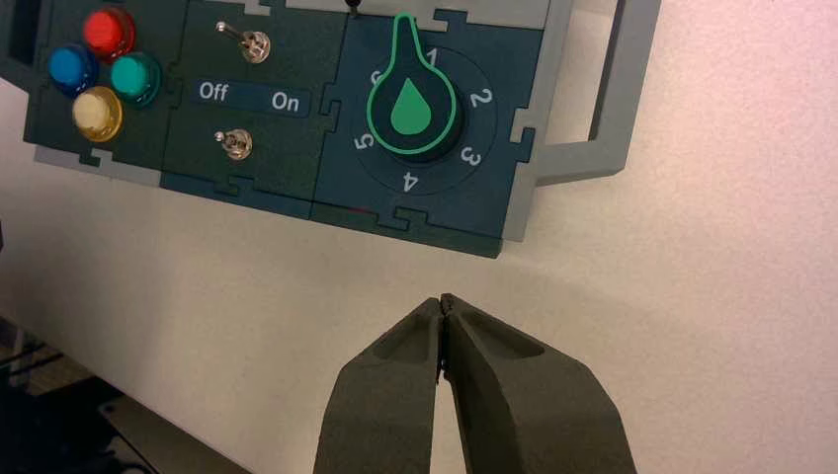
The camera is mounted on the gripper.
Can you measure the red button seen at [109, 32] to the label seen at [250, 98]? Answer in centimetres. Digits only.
9.4
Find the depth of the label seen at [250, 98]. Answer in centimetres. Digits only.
22.8
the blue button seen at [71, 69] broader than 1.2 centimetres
Yes
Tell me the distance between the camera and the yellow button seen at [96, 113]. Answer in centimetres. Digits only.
24.2
